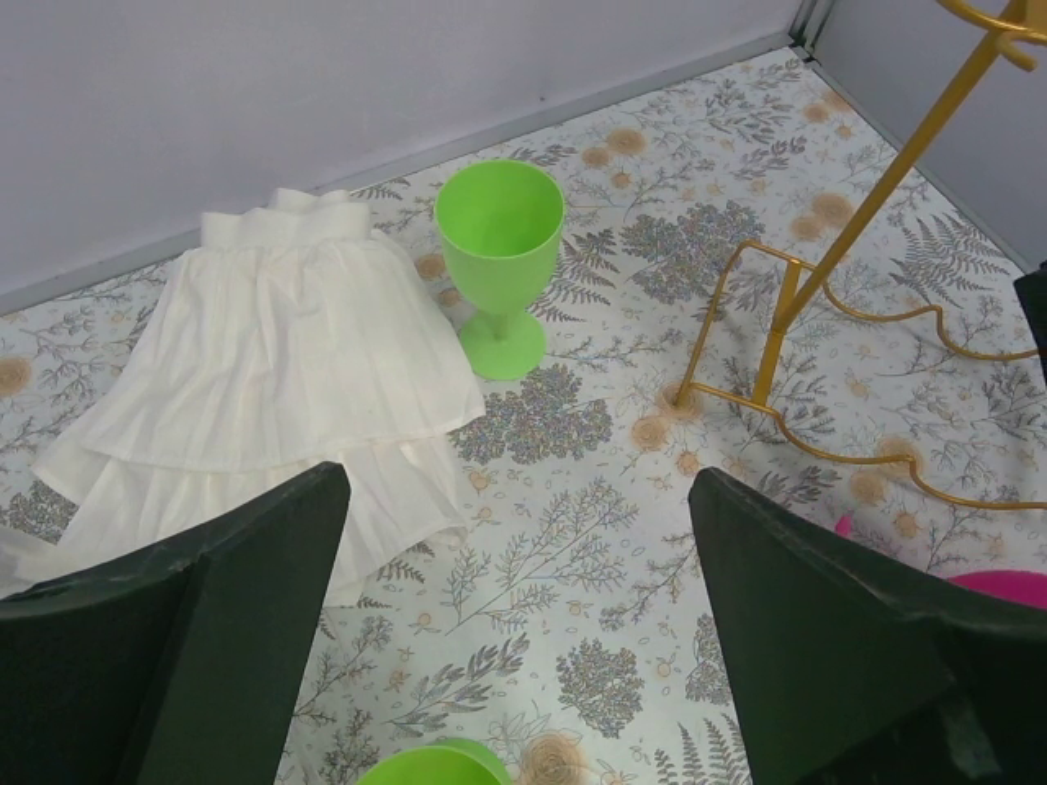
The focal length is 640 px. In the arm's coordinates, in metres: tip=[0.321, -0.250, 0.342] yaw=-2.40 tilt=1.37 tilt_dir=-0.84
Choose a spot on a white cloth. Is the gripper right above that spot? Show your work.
White cloth: at (296, 347)
Where the gripper would land: (488, 652)
Gap right in the picture ~ -0.151 m
Gap up in the picture ~ 0.206 m
Picture right, in the arm's axes = (cos(yaw), sin(yaw)) = (cos(-2.40), sin(-2.40)) = (-0.737, -0.675)
Picture up, in the arm's axes = (-sin(yaw), cos(yaw)) = (0.675, -0.737)
Move = gap right * picture right + gap up * picture up = -0.151 * (-0.737, -0.675) + 0.206 * (0.675, -0.737) = (0.250, -0.050) m
New position = tip + move = (0.321, -0.250) + (0.250, -0.050) = (0.571, -0.300) m
Distance to move = sqrt(0.250**2 + (-0.050)**2) = 0.255 m
Lined up (within 0.02 m)? 0.255 >= 0.02, so no
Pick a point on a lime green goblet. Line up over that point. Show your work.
Lime green goblet: at (499, 208)
Where the gripper would land: (488, 652)
Gap right in the picture ~ -0.003 m
Gap up in the picture ~ 0.275 m
Picture right, in the arm's axes = (cos(yaw), sin(yaw)) = (cos(-2.40), sin(-2.40)) = (-0.737, -0.675)
Picture up, in the arm's axes = (-sin(yaw), cos(yaw)) = (0.675, -0.737)
Move = gap right * picture right + gap up * picture up = -0.003 * (-0.737, -0.675) + 0.275 * (0.675, -0.737) = (0.188, -0.201) m
New position = tip + move = (0.321, -0.250) + (0.188, -0.201) = (0.509, -0.451) m
Distance to move = sqrt(0.188**2 + (-0.201)**2) = 0.275 m
Lined up to begin with (within 0.02 m)? 0.275 >= 0.02, so no
